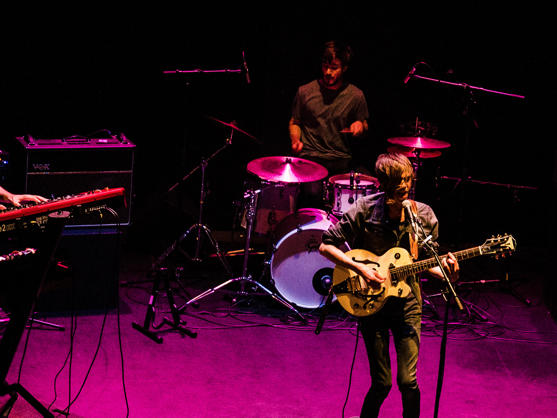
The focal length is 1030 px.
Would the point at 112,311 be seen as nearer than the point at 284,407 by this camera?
No

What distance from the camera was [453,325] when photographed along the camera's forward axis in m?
7.80

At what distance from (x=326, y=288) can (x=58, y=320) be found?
197 cm

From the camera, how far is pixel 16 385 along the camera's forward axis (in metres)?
5.32

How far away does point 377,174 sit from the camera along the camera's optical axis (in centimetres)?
511

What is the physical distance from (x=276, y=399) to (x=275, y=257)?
1795 millimetres

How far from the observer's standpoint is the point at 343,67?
869cm

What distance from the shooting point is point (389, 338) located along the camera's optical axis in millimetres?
5175

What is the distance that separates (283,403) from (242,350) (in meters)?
0.97

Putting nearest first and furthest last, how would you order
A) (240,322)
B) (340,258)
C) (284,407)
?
(340,258), (284,407), (240,322)

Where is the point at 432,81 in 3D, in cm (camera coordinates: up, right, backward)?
(110, 133, -883)

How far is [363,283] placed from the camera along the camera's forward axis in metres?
5.17

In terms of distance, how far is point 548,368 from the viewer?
22.9 feet

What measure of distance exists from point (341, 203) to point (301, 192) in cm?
80

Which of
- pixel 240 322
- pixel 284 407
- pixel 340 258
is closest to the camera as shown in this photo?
pixel 340 258

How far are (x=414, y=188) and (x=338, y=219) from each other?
1.96 meters

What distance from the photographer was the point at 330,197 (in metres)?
8.15

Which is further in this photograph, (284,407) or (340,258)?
(284,407)

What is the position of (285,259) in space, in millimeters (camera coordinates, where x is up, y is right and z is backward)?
(-387, 55, -7943)

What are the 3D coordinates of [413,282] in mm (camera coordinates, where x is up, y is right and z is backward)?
(-376, 689, -5207)

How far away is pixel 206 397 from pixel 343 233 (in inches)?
64.9

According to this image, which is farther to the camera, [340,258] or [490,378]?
[490,378]

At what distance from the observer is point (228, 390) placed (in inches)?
254
